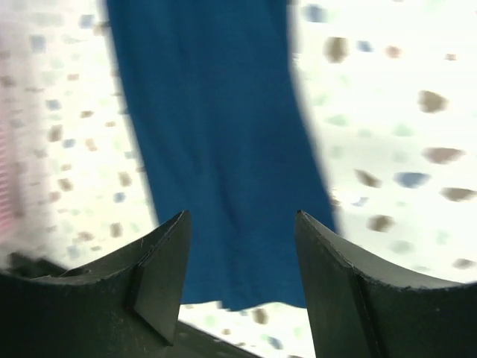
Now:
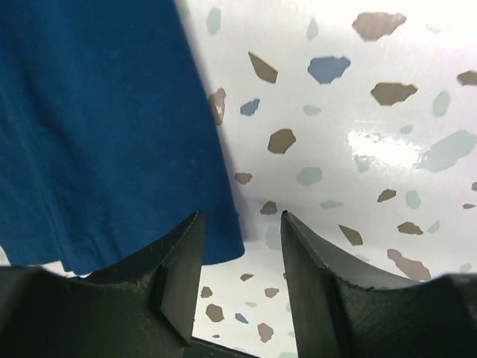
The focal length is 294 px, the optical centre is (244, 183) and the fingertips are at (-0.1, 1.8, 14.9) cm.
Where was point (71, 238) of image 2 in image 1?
[229, 284]
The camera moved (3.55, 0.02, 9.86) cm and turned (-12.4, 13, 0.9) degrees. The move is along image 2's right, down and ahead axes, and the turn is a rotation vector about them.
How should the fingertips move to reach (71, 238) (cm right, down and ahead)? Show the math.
Match in image 1: (229, 284)
Lens distortion: small
Without the rotation = (229, 284) rotated by (12.4, -13, -0.9) degrees = (163, 220)
Disparity in x = 163 - 71 = 92 px
Pixels from centre = 163 - 244 = -81 px
Depth = (focal length * move right - pixels from centre * move ahead) / disparity = (294 * 3.55 - (-81) * 9.86) / 92 = (1043.7 - (-798.66)) / 92 = 1842.36 / 92 = 20.0 cm
Right of the camera = (x - centre x) * depth / focal length = (71 - 244) * 20.0 / 294 = -11.8 cm
Down from the camera = (y - centre y) * depth / focal length = (238 - 183) * 20.0 / 294 = 3.7 cm
Offset = (right, down, depth) - fingertips = (-11.8, 3.7, 20.0) - (-0.1, 1.8, 14.9) = (-11.7, 1.9, 5.1) cm
Between the fingers? no
